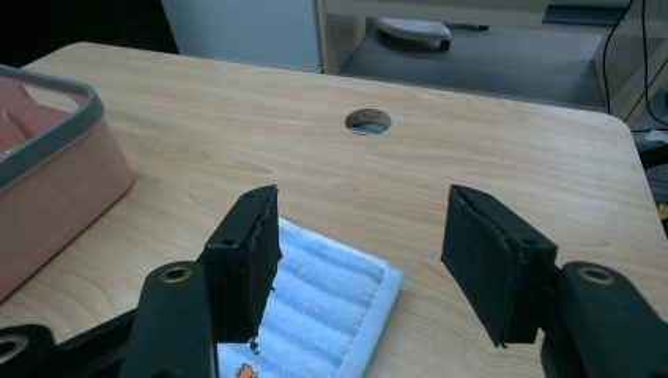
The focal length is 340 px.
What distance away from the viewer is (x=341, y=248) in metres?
0.230

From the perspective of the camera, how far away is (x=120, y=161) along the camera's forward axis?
0.980ft

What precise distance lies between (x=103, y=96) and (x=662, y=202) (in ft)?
4.584

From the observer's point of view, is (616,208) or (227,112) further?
(227,112)

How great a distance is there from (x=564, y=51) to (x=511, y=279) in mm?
2016

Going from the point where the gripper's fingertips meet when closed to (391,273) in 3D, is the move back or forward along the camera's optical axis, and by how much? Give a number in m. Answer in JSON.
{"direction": "forward", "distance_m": 0.103}

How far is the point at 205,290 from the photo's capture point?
62mm

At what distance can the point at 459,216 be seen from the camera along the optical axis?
91 mm

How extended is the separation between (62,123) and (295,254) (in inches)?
7.40

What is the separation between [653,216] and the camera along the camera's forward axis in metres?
0.260

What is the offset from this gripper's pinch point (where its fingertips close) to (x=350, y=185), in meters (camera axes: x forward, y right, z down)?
(0.189, 0.006, -0.010)

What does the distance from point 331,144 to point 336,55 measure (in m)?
1.334

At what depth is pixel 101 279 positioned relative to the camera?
251 millimetres

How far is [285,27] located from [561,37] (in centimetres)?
140.7

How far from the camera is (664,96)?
1.313 m

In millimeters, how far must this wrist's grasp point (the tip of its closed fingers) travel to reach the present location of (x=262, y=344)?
126

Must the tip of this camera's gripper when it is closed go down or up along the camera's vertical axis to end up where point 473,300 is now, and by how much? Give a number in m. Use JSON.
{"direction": "down", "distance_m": 0.021}

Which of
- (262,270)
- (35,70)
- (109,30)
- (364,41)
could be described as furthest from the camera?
(364,41)

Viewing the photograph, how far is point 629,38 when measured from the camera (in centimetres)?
124.4

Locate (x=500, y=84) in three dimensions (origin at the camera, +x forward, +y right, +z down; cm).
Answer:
(146.8, 71.9, -45.0)

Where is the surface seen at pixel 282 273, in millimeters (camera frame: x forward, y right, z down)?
(222, -33, 55)

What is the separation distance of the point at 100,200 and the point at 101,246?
0.133 feet

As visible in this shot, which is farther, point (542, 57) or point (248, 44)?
point (542, 57)

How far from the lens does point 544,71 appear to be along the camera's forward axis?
1519 mm

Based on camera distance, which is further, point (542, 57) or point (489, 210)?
point (542, 57)

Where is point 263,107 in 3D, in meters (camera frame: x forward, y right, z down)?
(0.399, -0.081, -0.094)

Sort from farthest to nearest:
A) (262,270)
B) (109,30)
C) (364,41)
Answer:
(364,41) > (109,30) > (262,270)
